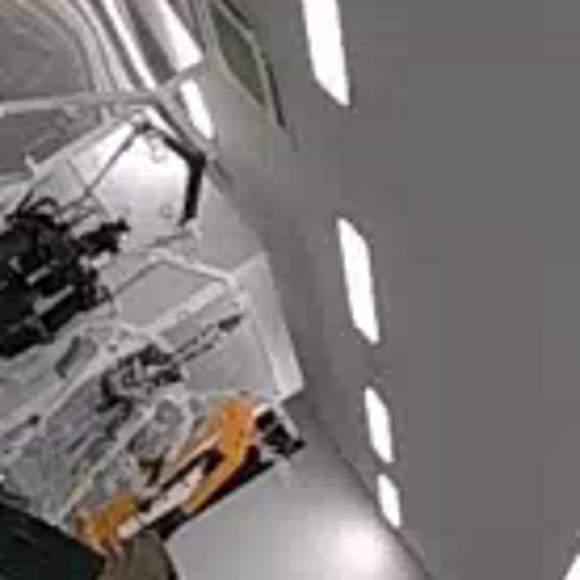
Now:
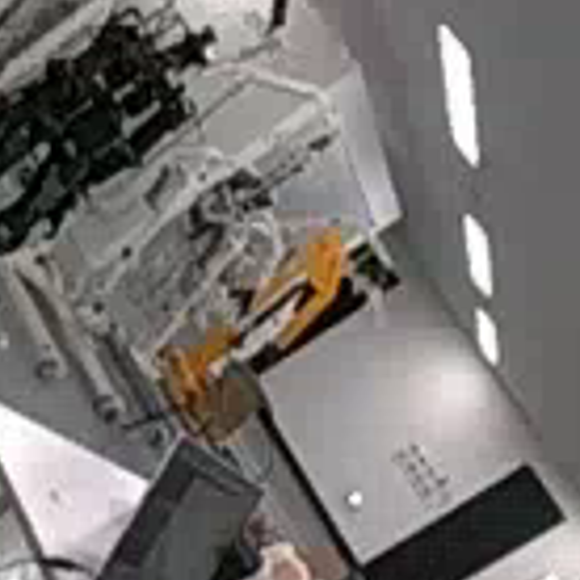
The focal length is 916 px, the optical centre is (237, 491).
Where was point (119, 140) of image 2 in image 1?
[32, 318]
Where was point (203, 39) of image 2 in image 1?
[117, 229]
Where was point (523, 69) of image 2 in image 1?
[418, 261]
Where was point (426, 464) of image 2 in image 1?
out of view
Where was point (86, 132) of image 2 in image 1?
out of view
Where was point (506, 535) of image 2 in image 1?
out of view
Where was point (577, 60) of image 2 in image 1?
[468, 258]
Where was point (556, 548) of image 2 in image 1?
out of view
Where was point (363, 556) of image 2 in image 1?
out of view
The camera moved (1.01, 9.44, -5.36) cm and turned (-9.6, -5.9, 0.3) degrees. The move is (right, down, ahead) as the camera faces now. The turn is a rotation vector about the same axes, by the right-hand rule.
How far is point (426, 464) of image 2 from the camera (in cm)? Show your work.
In image 1: out of view, so can't triangulate
Estimated depth ≈ 882.5 cm
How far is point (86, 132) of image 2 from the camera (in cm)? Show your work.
In image 1: out of view, so can't triangulate
Estimated depth ≈ 316.6 cm
